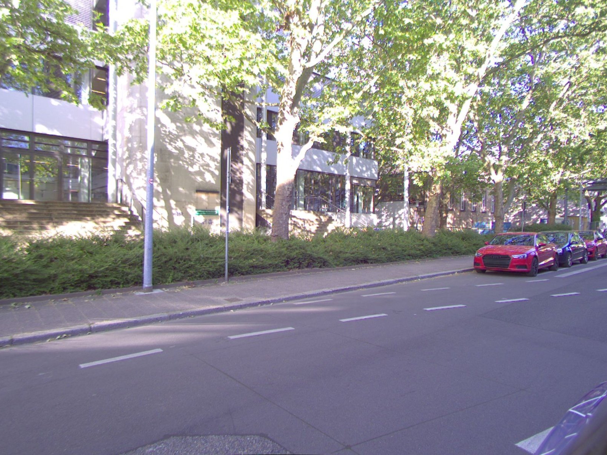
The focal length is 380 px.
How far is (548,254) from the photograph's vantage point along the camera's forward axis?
13505mm

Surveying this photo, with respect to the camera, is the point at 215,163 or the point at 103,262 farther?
the point at 215,163

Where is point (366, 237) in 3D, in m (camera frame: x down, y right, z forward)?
(0.38, 2.50, 15.37)

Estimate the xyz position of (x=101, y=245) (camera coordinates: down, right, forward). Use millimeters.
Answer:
(417, -4806, 8670)

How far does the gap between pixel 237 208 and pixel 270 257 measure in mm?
8946

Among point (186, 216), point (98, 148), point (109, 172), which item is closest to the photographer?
point (109, 172)

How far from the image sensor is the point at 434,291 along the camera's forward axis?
360 inches

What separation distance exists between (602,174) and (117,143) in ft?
153

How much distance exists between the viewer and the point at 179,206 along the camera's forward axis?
55.3 feet

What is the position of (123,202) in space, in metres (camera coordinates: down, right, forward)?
(-1.04, -7.83, 15.86)

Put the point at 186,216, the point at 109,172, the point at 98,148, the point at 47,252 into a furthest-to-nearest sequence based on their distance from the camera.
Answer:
the point at 98,148
the point at 186,216
the point at 109,172
the point at 47,252

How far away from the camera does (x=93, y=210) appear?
47.4ft

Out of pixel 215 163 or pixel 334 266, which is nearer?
pixel 334 266

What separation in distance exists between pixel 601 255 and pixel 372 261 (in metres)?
15.7

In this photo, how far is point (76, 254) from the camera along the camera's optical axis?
760 cm

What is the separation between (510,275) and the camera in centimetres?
1247

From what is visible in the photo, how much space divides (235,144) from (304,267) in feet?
32.5

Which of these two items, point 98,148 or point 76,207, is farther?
point 98,148

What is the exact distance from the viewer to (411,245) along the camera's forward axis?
15803mm

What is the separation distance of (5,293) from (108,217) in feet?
27.5

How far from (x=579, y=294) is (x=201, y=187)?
14402 millimetres

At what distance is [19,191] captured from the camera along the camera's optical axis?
16.7 meters

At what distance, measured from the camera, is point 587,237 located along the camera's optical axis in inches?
784
